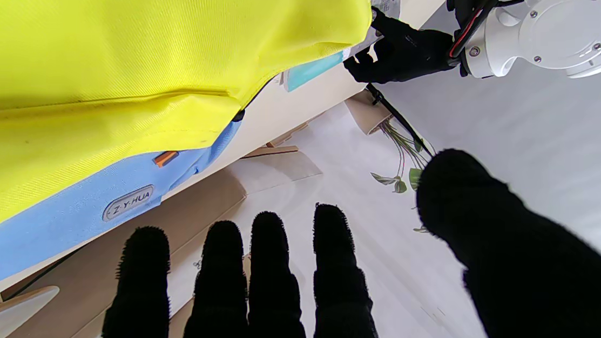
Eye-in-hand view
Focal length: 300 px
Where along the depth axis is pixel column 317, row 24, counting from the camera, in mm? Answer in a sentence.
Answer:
The range from the camera to pixel column 317, row 24 is 194 millimetres.
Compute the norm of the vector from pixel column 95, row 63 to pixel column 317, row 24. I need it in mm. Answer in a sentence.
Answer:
As the crow flies, pixel column 95, row 63 to pixel column 317, row 24 is 130 millimetres.
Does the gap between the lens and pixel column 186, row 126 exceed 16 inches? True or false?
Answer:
False.
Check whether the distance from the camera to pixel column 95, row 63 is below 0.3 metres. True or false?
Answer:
True.
